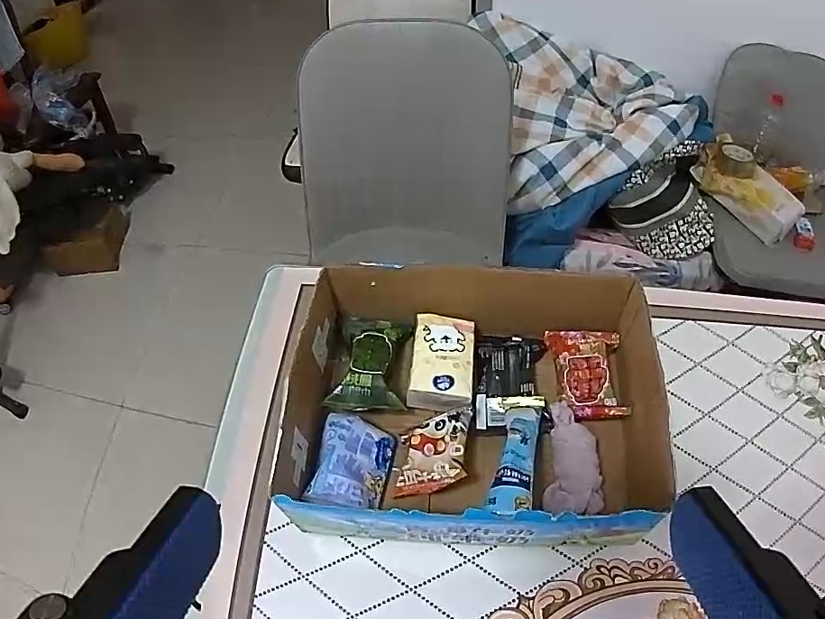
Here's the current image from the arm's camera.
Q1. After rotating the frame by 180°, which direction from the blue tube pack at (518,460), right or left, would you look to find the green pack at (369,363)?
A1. right

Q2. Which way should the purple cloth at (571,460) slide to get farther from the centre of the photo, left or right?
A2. right

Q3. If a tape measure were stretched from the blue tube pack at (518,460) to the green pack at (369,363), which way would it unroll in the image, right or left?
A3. left

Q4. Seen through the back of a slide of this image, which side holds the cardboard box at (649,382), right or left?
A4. left

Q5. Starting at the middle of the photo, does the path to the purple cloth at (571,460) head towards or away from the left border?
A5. away from

